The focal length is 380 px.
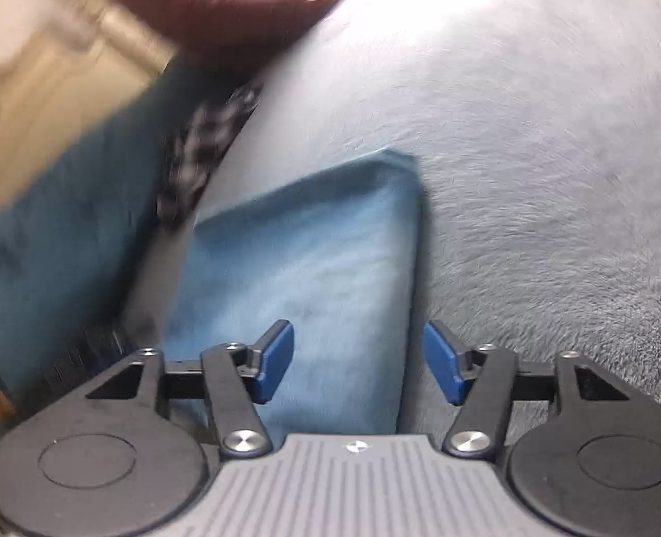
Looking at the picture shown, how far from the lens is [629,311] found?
0.127 meters

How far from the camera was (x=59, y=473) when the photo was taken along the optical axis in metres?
0.045

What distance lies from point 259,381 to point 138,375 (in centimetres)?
3.3

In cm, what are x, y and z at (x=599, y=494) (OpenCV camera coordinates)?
(3.9, 3.4, 3.9)

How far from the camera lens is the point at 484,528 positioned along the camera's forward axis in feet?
0.131

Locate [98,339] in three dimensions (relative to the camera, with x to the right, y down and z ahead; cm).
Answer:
(-40.1, 12.0, 56.3)

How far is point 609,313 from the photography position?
0.135m

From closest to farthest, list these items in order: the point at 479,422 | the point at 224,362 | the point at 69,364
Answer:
the point at 479,422 < the point at 224,362 < the point at 69,364

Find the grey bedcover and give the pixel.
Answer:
[581, 154]

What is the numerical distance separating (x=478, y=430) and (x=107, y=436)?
0.224 feet

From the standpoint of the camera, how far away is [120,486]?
0.149 feet

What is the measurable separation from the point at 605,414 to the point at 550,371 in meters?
0.027

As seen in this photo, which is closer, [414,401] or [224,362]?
[224,362]

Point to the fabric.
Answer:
(309,283)

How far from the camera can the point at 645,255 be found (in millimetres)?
130

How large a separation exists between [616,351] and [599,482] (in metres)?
0.116

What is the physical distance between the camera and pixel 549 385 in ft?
0.272

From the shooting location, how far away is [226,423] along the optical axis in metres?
0.067
